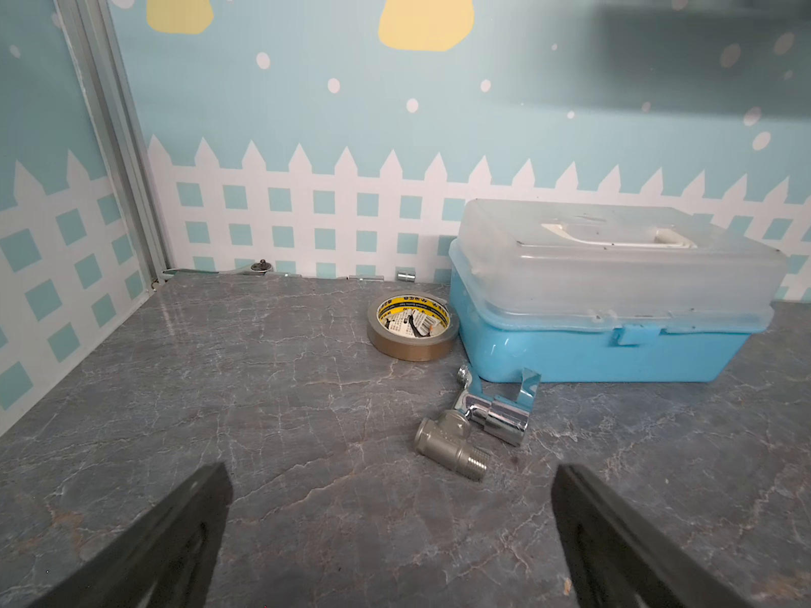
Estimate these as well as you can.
end effector to the box at (594, 292) axial: 183 mm
the box at (594, 292) left or right of hand: right
